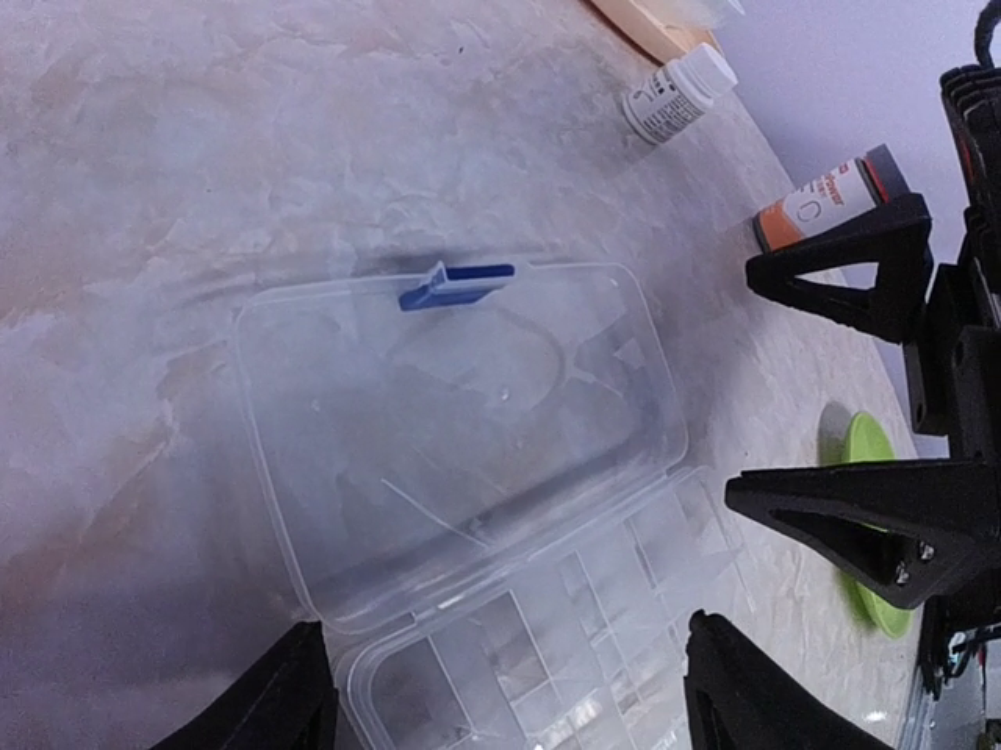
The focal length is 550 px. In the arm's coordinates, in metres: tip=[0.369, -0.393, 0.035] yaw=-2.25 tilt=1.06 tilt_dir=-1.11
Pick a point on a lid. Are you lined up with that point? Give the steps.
Lid: at (435, 441)
Spot straight below the gripper: (438, 645)
Offset right in the image ≈ -0.002 m
Offset up in the image ≈ 0.049 m
Image right, in the arm's axes = (cos(yaw), sin(yaw)) = (cos(-2.25), sin(-2.25)) = (-0.628, -0.778)
Image up, in the arm's axes = (-sin(yaw), cos(yaw)) = (0.778, -0.628)
Move = offset right × image right + offset up × image up = -0.002 × (-0.628, -0.778) + 0.049 × (0.778, -0.628) = (0.039, -0.029) m
Goal = tip + move = (0.369, -0.393) + (0.039, -0.029) = (0.408, -0.422) m
Distance to move = √(0.039² + (-0.029)²) = 0.049 m
Lined up (within 0.02 m)? 0.049 ≥ 0.02, so no
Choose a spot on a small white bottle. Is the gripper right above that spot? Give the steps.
Small white bottle: at (685, 86)
Spot straight below the gripper: (438, 645)
Offset right in the image ≈ 0.105 m
Offset up in the image ≈ 0.241 m
Image right, in the arm's axes = (cos(yaw), sin(yaw)) = (cos(-2.25), sin(-2.25)) = (-0.628, -0.778)
Image up, in the arm's axes = (-sin(yaw), cos(yaw)) = (0.778, -0.628)
Move = offset right × image right + offset up × image up = 0.105 × (-0.628, -0.778) + 0.241 × (0.778, -0.628) = (0.122, -0.233) m
Goal = tip + move = (0.369, -0.393) + (0.122, -0.233) = (0.491, -0.626) m
Distance to move = √(0.122² + (-0.233)²) = 0.263 m
Lined up (within 0.02 m)? 0.263 ≥ 0.02, so no
